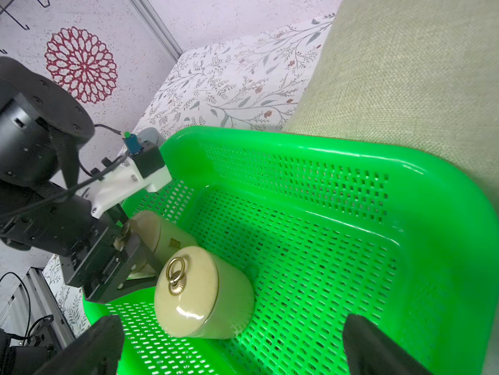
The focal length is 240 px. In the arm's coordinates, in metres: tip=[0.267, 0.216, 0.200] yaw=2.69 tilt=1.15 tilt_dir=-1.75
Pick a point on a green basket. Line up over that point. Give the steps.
Green basket: pixel (449, 244)
Spot straight below the gripper: (335, 357)
Gap right in the picture ≈ 0.103 m
Gap up in the picture ≈ 0.054 m
Picture right, in the arm's axes = (cos(yaw), sin(yaw)) = (cos(2.69), sin(2.69)) = (-0.900, 0.436)
Picture up, in the arm's axes = (-sin(yaw), cos(yaw)) = (-0.436, -0.900)
Move = gap right * picture right + gap up * picture up = 0.103 * (-0.900, 0.436) + 0.054 * (-0.436, -0.900) = (-0.116, -0.004) m
Goal = tip + move = (0.267, 0.216) + (-0.116, -0.004) = (0.151, 0.212) m
Length of the move = sqrt((-0.116)^2 + (-0.004)^2) = 0.116 m
Lined up before moving (within 0.02 m)? 0.116 >= 0.02, so no
